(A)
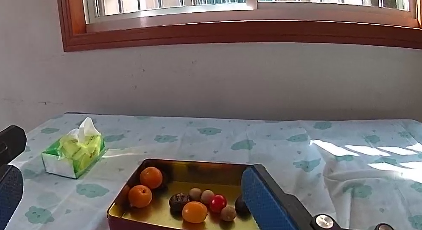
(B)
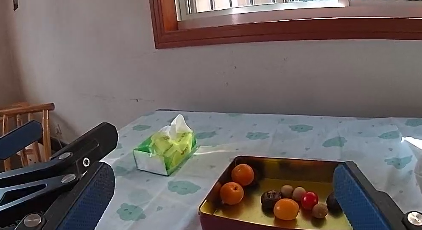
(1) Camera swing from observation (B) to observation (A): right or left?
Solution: right
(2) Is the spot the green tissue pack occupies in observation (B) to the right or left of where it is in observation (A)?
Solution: right
